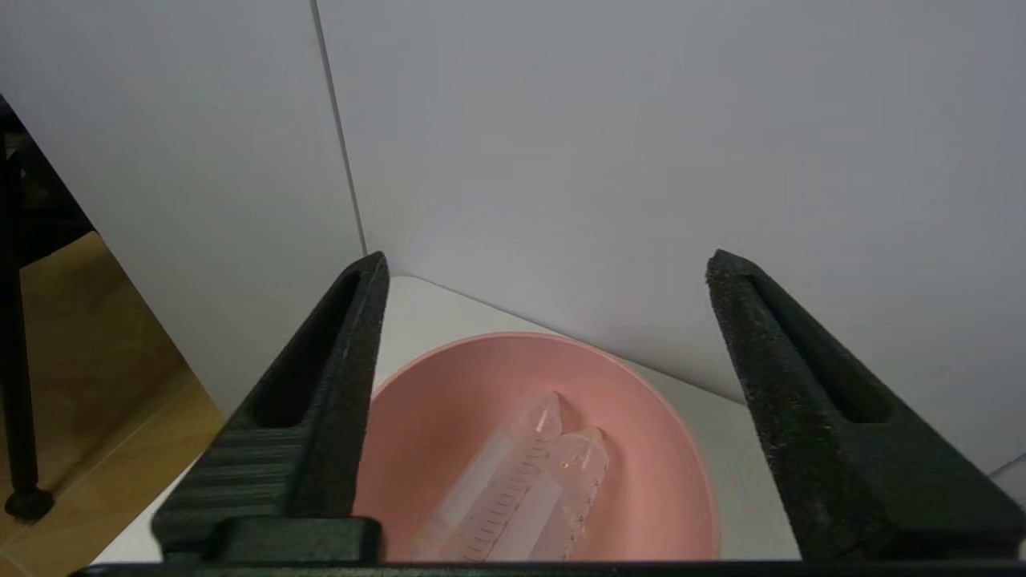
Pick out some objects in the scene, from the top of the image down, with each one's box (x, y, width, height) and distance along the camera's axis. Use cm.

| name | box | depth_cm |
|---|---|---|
| pink bowl | [354, 333, 365, 229] | 23.2 |
| clear plastic centrifuge tube | [411, 393, 151, 169] | 24.9 |
| clear plastic centrifuge tube | [487, 427, 122, 134] | 25.6 |

